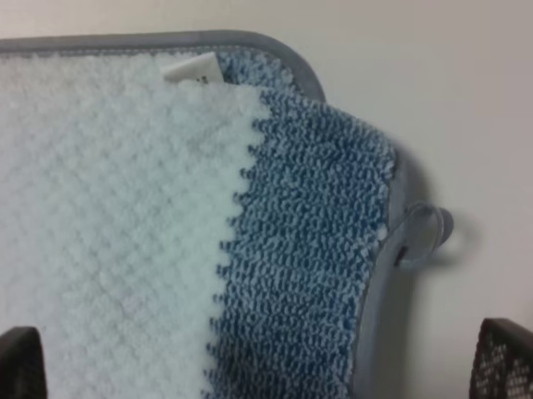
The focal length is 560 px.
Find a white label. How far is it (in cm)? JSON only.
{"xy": [191, 68], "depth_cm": 19.7}
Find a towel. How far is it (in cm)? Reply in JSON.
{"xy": [127, 240], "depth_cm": 19.0}
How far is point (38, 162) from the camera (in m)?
0.191
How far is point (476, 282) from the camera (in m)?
0.212
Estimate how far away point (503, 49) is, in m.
0.205
